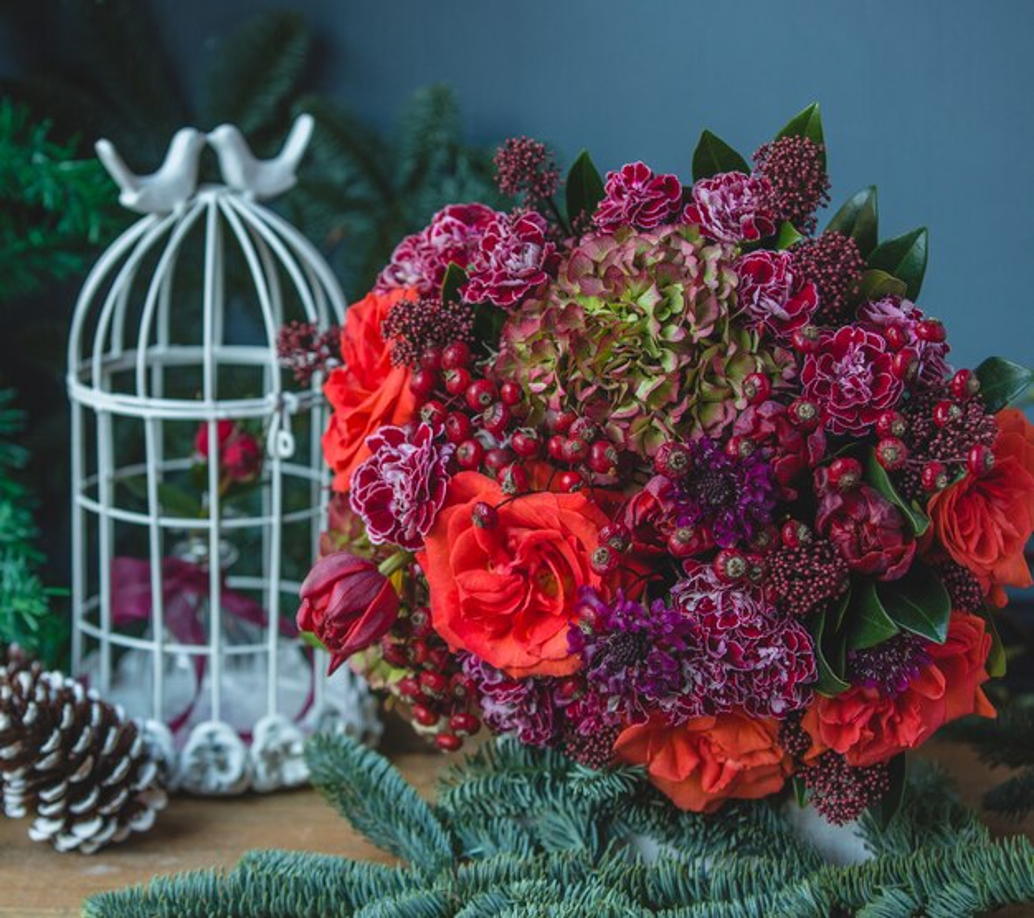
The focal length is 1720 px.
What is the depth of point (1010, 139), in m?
0.900
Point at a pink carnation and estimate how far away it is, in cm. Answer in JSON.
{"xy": [402, 484], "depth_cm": 62.5}
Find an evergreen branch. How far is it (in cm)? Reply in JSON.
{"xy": [379, 801], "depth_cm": 72.9}
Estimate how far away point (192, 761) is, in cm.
77.5
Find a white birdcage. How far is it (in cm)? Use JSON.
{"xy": [177, 507], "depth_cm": 82.5}
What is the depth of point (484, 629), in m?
0.622
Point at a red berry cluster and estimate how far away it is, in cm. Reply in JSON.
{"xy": [431, 681], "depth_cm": 67.2}
